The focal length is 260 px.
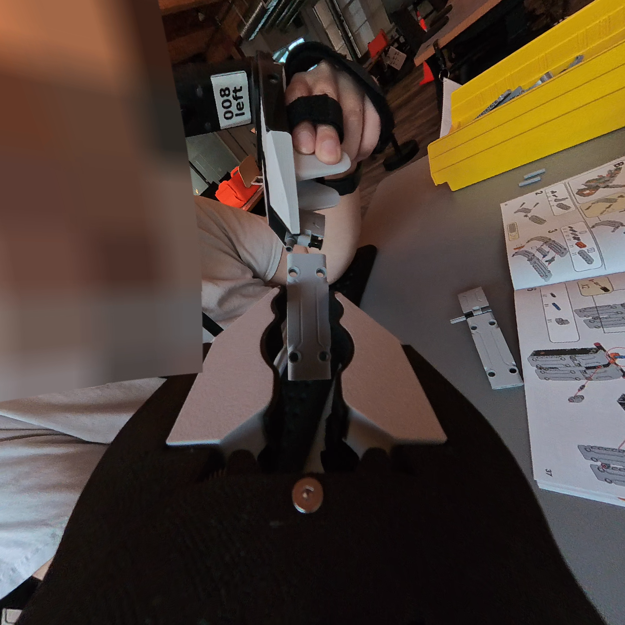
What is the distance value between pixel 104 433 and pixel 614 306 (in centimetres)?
48.9

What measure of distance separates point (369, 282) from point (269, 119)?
33.3cm

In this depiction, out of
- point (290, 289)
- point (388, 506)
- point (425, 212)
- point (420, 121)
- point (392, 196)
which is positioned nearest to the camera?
point (388, 506)

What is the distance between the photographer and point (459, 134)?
1.314 ft

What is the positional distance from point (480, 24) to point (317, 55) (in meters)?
1.578

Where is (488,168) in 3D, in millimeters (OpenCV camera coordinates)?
(286, -234, 427)

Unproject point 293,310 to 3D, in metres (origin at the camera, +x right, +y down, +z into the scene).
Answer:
(-0.011, -0.001, 0.148)

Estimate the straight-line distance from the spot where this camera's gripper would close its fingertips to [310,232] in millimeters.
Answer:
39

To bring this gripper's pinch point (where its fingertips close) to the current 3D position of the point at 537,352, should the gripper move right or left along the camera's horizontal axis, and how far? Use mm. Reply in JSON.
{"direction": "right", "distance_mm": 197}

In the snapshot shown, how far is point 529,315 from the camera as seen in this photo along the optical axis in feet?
0.817

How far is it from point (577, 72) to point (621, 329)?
32.0 centimetres

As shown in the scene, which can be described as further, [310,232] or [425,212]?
[425,212]

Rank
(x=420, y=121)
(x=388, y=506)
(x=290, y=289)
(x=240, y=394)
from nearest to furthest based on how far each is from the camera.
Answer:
(x=388, y=506) < (x=240, y=394) < (x=290, y=289) < (x=420, y=121)

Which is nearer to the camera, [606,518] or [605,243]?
[606,518]

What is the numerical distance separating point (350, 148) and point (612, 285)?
0.249m

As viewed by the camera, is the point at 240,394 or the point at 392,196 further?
the point at 392,196

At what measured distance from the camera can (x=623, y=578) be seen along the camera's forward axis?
140mm

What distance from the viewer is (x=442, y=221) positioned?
44.4cm

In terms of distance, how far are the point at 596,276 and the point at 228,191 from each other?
3071 mm

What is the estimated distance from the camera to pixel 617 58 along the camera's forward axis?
0.944ft

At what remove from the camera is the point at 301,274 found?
151 millimetres

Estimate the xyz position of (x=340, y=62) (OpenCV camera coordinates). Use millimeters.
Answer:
(20, -184, 193)

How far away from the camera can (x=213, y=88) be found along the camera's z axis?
0.211 m

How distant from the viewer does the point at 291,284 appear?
0.491ft

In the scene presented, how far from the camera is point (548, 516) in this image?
17.0 centimetres

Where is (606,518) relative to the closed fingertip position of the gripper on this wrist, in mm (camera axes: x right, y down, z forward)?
(176, 136, 3)

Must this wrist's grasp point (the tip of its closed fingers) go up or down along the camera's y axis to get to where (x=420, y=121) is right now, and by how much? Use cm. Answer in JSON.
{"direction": "up", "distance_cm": 231.4}
